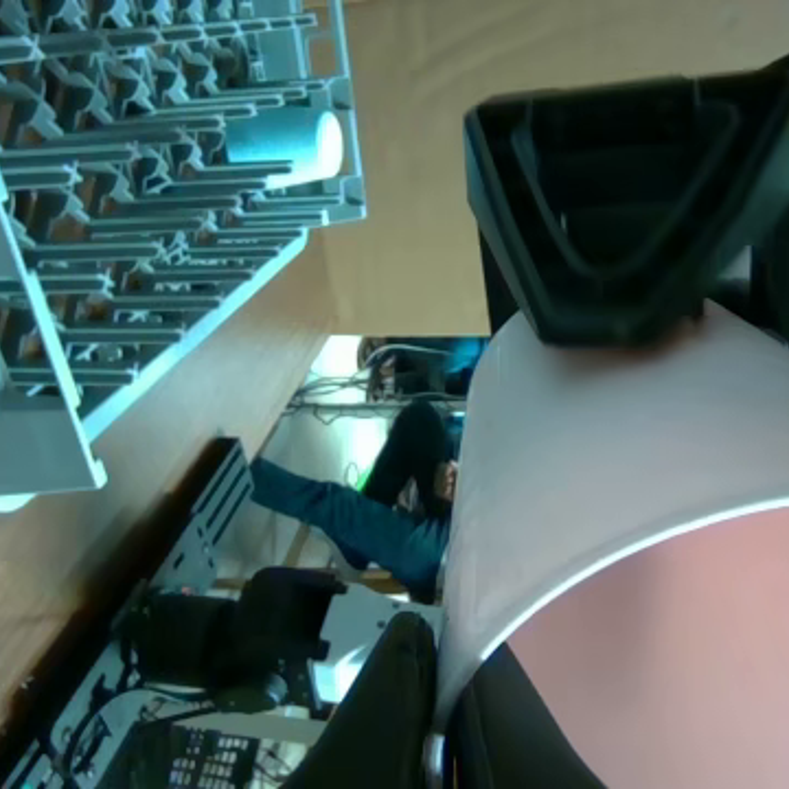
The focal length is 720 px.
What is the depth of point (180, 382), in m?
0.59
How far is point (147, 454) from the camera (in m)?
0.55
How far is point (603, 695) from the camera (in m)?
0.12
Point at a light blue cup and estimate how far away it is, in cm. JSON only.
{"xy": [281, 143], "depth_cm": 60.2}
